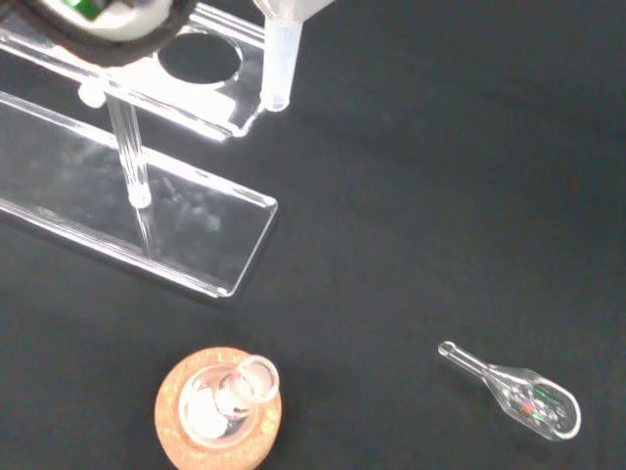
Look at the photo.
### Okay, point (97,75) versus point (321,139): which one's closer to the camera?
The closer one is point (97,75).

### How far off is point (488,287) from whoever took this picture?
Maybe 19.0 inches.

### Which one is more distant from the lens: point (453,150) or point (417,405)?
It's point (453,150).

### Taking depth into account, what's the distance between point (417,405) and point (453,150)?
It comes to 9.6 inches.

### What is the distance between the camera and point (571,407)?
About 16.6 inches from the camera.

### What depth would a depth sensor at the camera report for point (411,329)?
17.9 inches, roughly.

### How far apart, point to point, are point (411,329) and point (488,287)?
Straight line: 3.1 inches.

